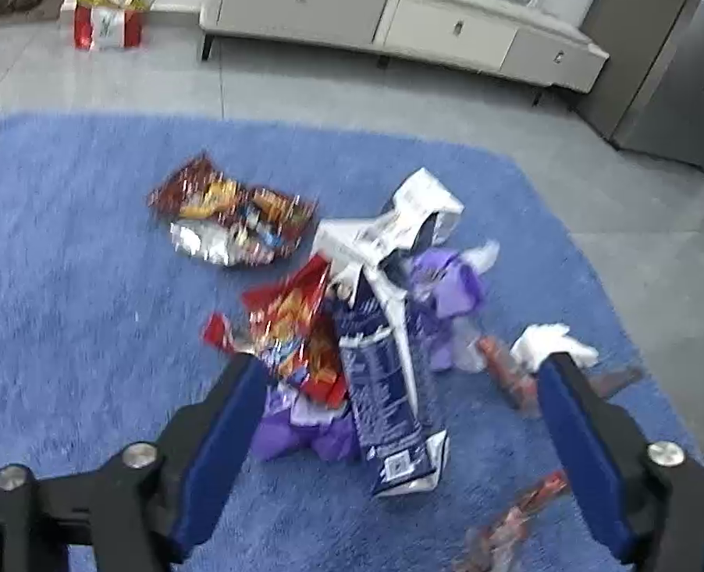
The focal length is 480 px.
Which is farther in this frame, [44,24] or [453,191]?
[44,24]

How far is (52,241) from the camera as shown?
0.992 feet

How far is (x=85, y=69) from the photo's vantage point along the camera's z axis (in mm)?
1310

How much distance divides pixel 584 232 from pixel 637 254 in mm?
229

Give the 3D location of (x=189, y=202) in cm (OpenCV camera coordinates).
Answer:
(-12.4, -6.0, 34.3)

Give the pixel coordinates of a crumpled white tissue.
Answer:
[554, 341]

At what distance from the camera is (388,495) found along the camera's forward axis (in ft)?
0.828

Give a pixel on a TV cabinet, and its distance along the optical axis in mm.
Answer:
[393,19], 1564 mm

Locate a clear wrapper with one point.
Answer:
(494, 557)

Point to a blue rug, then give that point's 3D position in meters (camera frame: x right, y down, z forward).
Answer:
(40, 329), at (-0.199, 0.033, 0.259)

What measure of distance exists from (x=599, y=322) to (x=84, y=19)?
5.898 ft

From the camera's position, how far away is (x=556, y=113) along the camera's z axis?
6.803ft

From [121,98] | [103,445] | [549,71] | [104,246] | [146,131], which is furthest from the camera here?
[549,71]

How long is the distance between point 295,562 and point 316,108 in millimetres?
1439

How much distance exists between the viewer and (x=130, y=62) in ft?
4.584

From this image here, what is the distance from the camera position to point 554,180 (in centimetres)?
157.4

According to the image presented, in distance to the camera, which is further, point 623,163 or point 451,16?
point 623,163

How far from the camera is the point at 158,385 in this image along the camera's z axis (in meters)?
0.264

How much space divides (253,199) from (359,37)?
1497mm

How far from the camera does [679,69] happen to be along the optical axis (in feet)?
5.362

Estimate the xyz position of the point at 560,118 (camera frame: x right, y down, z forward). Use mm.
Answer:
(1002, -798, 2053)
